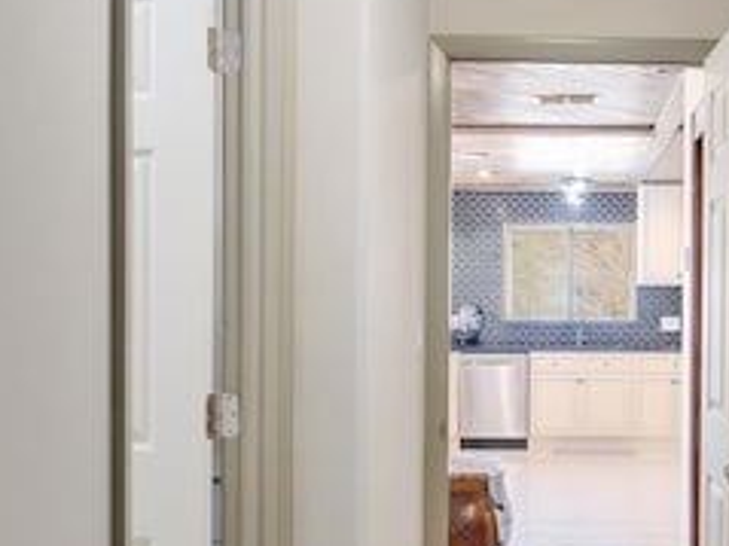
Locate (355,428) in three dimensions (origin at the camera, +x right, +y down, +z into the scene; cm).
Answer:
(-1, 33, 243)

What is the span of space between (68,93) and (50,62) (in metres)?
0.05

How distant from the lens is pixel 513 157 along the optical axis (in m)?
8.64

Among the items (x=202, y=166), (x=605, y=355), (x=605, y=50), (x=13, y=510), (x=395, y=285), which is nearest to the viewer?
(x=13, y=510)

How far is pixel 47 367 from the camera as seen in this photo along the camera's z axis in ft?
4.23

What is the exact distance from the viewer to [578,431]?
10039 millimetres

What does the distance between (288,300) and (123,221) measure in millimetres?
918

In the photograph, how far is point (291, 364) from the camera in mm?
2393

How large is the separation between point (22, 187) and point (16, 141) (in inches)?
1.9

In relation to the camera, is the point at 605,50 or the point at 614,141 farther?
the point at 614,141

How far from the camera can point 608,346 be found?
10.4 m

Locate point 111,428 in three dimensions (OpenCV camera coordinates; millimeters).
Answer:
(-305, 194, 1453)

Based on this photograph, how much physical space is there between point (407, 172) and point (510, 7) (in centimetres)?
75

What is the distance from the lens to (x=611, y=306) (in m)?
10.5

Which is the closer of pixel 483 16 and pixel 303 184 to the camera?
pixel 303 184

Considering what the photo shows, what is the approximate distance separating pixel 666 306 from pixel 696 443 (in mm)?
6805

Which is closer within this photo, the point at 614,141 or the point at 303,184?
the point at 303,184

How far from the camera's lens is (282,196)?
2358 millimetres

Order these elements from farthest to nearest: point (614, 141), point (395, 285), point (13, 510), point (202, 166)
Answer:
point (614, 141), point (395, 285), point (202, 166), point (13, 510)

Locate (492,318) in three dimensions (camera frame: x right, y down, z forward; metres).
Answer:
(1.23, 0.44, 10.64)

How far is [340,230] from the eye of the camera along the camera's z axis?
2.43 m

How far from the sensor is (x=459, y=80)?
226 inches

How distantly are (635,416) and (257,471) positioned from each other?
8070mm
